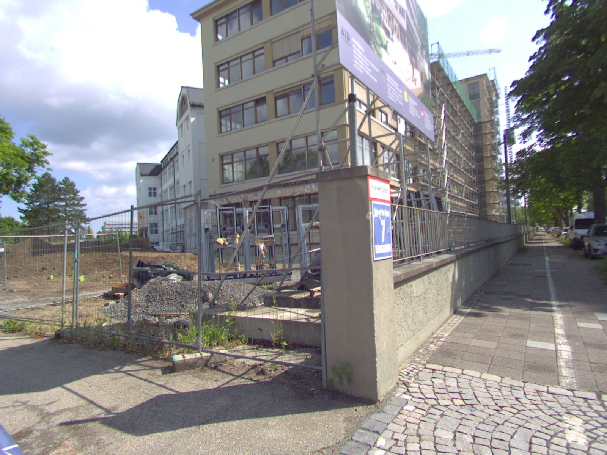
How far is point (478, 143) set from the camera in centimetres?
7015

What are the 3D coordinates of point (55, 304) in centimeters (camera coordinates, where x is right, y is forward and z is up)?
(-771, 1130, -232)

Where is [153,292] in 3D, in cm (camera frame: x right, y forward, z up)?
(-396, 972, -166)

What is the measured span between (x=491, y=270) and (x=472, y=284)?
3489 mm

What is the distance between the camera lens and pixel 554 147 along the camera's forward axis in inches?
854

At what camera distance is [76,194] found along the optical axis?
76.3 meters

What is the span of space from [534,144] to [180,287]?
2290 centimetres

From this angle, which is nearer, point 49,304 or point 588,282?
point 588,282

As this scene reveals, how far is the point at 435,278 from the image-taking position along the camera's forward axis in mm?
5345

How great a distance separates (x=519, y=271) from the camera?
1299cm

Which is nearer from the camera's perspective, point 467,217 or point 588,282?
point 467,217

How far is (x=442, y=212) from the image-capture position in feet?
22.3

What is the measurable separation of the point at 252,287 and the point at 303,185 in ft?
60.7

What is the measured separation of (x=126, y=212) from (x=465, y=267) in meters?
6.10

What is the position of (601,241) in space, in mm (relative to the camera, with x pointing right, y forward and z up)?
(12931, 17370, -604)

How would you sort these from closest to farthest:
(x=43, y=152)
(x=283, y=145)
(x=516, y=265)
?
(x=283, y=145), (x=516, y=265), (x=43, y=152)

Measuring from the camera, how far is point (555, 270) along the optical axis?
13.4 m

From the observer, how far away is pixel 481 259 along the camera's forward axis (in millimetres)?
9496

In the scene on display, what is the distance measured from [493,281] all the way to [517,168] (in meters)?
15.4

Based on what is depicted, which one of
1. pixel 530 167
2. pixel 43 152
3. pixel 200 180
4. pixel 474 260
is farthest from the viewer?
pixel 200 180

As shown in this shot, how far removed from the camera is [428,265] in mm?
4870

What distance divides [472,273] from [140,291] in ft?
26.0

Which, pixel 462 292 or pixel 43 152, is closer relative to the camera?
pixel 462 292
